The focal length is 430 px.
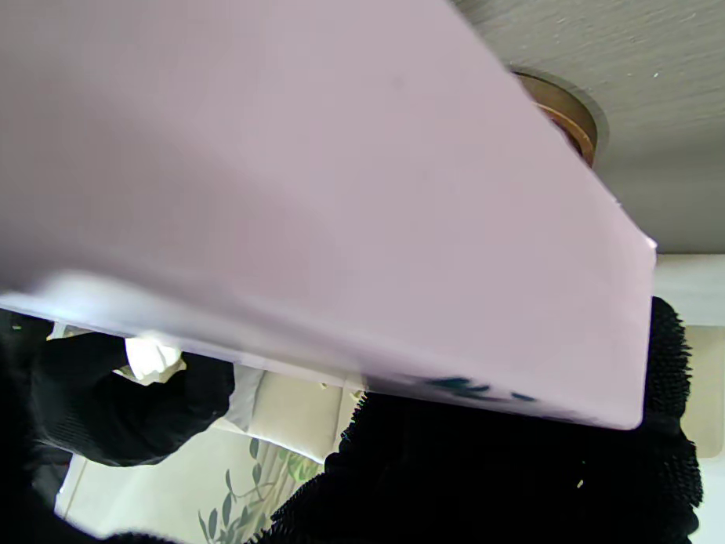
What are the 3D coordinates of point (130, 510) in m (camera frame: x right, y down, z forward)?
(-0.396, 0.410, 0.747)

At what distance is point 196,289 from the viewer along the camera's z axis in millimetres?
46

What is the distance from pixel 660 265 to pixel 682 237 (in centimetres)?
4.2

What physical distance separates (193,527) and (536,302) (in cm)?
79.2

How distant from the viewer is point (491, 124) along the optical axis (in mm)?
67

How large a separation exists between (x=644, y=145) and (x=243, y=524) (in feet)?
2.314

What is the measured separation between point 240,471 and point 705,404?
633mm

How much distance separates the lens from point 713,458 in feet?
1.024

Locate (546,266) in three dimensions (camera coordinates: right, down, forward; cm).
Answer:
(3.2, -0.1, 7.2)

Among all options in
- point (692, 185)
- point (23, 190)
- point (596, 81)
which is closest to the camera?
point (23, 190)

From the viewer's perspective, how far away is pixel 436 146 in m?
0.061

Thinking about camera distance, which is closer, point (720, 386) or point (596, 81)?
point (596, 81)

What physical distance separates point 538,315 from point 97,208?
6.3cm

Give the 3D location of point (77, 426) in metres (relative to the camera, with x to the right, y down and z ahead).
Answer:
(-0.160, 0.088, 0.251)

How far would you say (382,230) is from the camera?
0.056 metres

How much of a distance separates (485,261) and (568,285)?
0.072 ft

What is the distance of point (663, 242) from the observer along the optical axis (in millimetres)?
374

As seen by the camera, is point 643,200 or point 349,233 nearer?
point 349,233

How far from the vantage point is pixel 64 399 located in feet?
0.815

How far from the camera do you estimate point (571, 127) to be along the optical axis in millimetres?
234

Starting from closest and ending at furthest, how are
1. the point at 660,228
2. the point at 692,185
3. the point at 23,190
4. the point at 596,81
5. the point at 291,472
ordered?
1. the point at 23,190
2. the point at 596,81
3. the point at 692,185
4. the point at 660,228
5. the point at 291,472

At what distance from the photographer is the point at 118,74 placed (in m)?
0.044

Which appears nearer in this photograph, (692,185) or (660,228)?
(692,185)
